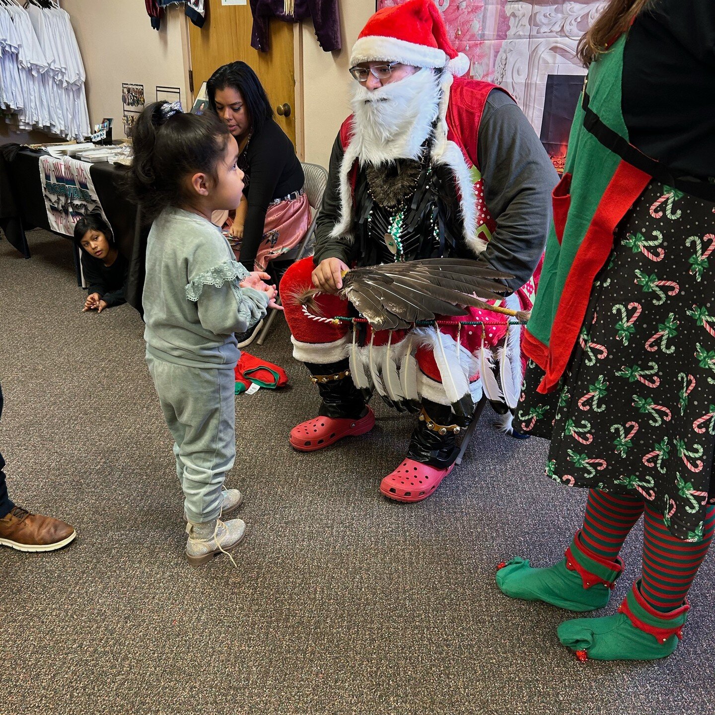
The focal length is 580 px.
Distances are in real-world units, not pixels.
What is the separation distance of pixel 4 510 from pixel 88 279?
1930 mm

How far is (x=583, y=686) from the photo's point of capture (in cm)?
113

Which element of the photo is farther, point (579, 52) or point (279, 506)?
point (279, 506)

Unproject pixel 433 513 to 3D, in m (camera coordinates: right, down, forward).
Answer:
(0.21, 0.44, 1.61)

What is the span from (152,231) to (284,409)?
3.33 feet

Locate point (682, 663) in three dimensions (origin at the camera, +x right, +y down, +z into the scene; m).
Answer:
(0.66, 0.62, 1.18)

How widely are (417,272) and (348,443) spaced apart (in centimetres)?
74

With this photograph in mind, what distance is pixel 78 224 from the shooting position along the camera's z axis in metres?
3.00

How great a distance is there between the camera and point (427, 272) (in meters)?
1.39

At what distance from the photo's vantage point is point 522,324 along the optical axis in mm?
1547

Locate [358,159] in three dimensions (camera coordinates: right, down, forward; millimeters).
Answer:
(2, -552, 1612)

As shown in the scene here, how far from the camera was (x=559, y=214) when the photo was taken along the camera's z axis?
974 millimetres

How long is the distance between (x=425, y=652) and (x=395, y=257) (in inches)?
38.0

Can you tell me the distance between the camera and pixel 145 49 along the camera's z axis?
4.10 meters

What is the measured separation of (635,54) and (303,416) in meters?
1.55

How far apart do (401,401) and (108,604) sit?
0.91m

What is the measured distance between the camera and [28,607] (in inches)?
51.2

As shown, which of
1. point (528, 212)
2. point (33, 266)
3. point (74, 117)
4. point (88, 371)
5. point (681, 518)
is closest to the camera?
point (681, 518)

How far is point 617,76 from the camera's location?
80cm

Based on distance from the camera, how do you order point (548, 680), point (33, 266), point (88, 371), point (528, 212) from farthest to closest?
point (33, 266), point (88, 371), point (528, 212), point (548, 680)

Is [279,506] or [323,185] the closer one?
[279,506]

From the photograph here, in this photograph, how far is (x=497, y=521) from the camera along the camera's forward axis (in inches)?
62.1

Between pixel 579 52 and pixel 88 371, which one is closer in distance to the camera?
pixel 579 52
